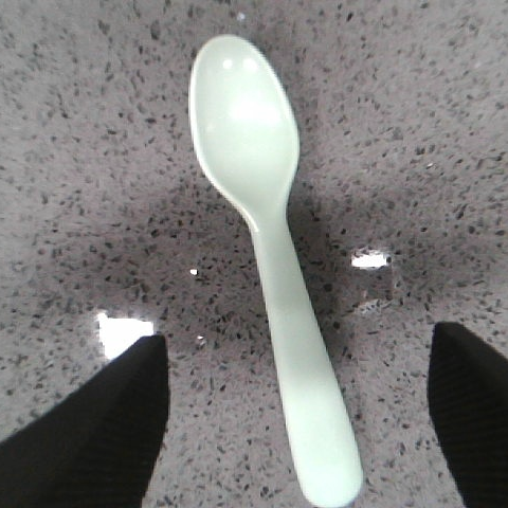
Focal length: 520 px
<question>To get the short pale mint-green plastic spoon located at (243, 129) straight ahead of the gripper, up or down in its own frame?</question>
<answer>up</answer>
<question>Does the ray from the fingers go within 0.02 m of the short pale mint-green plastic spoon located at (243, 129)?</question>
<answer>no</answer>
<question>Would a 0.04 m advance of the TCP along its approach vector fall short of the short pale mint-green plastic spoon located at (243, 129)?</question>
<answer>yes</answer>
